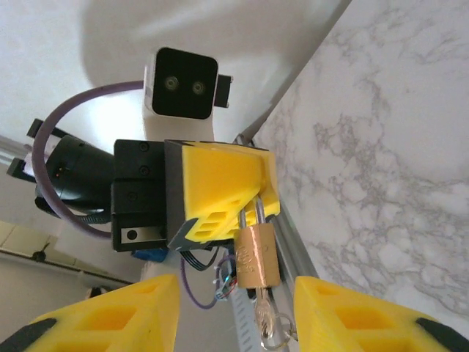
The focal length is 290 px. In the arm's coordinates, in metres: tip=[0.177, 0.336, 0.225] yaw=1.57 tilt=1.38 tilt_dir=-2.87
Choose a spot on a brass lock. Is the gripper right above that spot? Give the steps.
Brass lock: pixel (258, 271)
Spot straight below the gripper: right of the picture
Error right in the picture ≈ -0.005 m
Error up in the picture ≈ 0.013 m
Picture right, in the arm's axes = (cos(yaw), sin(yaw)) = (cos(1.57), sin(1.57)) = (0.001, 1.000)
Picture up, in the arm's axes = (-sin(yaw), cos(yaw)) = (-1.000, 0.001)
Move = error right × picture right + error up × picture up = -0.005 × (0.001, 1.000) + 0.013 × (-1.000, 0.001) = (-0.013, -0.005) m
New position = tip + move = (0.177, 0.336) + (-0.013, -0.005) = (0.164, 0.331) m
Distance to move = √((-0.013)² + (-0.005)²) = 0.014 m
Lined up (within 0.02 m)? 0.014 < 0.02, so yes
